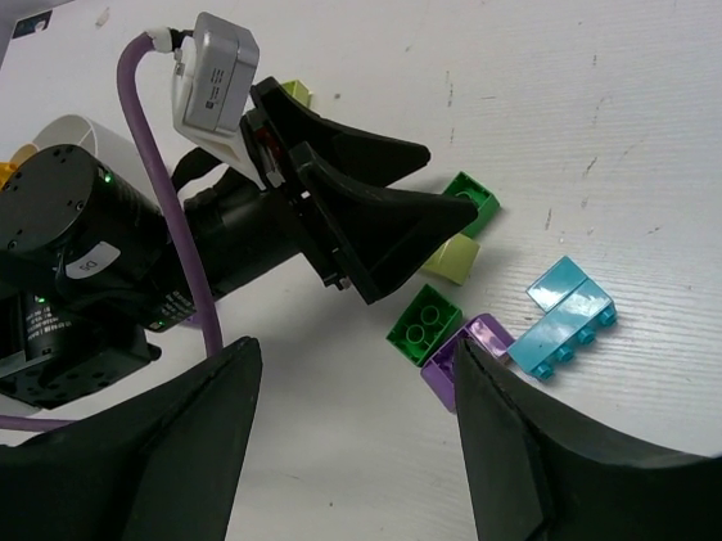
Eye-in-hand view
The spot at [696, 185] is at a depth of 29.5 cm.
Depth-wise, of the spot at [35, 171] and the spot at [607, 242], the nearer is the spot at [35, 171].
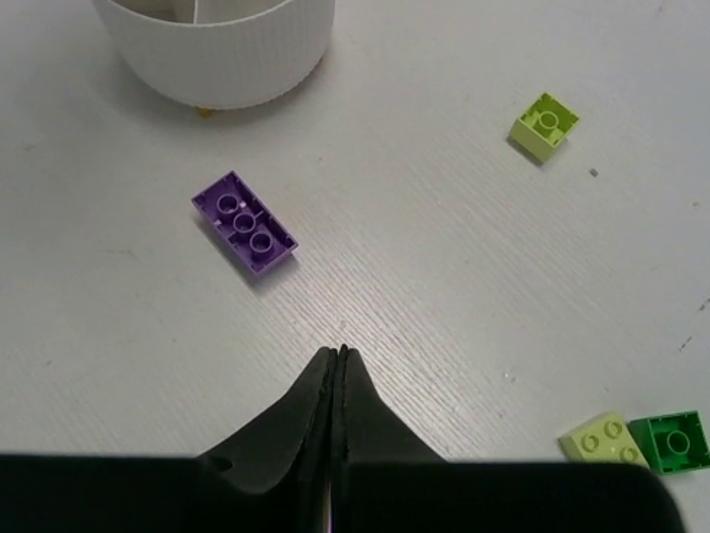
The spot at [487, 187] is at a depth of 38.1 cm.
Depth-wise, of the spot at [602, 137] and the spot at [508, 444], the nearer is the spot at [508, 444].
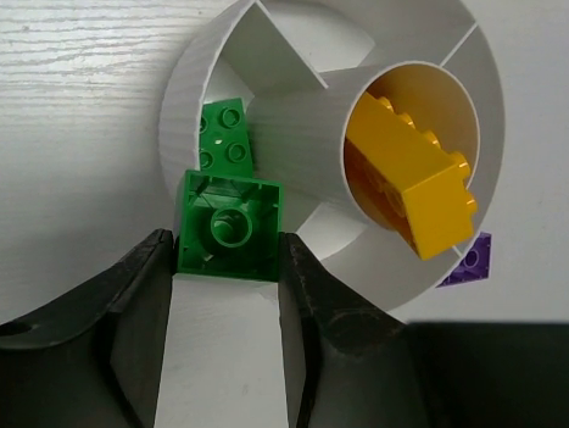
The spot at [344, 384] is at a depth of 5.3 cm.
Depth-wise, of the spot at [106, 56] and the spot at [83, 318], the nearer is the spot at [83, 318].
